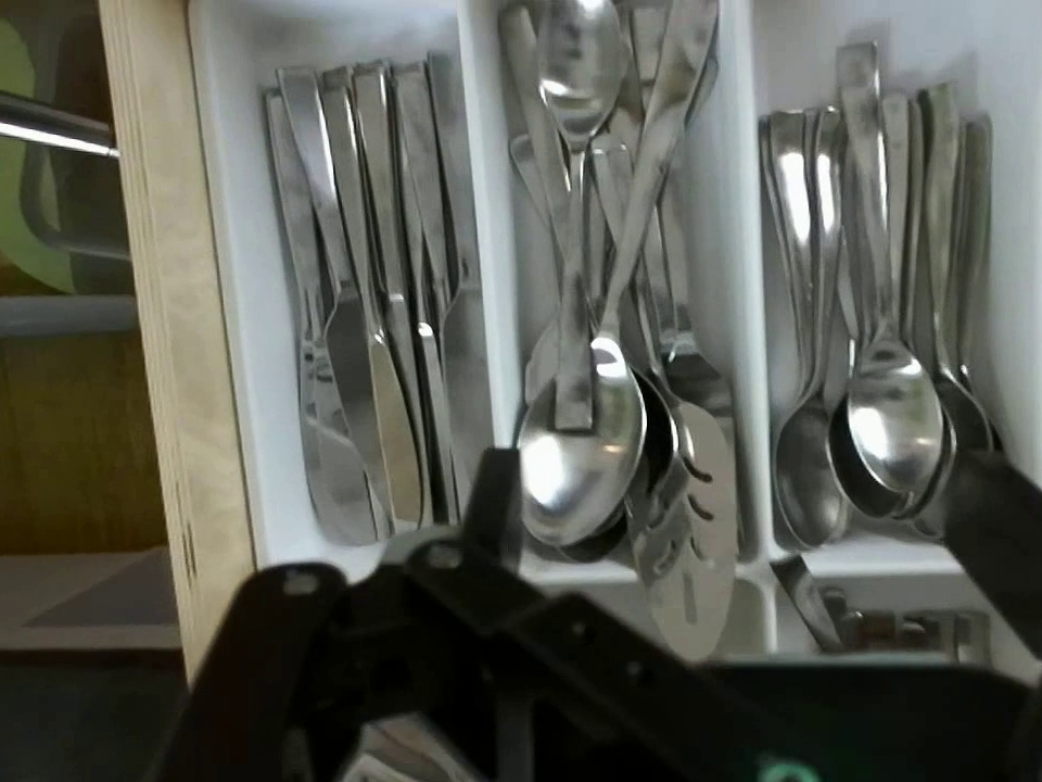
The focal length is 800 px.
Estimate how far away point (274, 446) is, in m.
0.390
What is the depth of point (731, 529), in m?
0.362
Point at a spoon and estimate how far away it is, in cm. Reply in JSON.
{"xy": [893, 400], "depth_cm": 36.0}
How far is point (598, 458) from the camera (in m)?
0.353
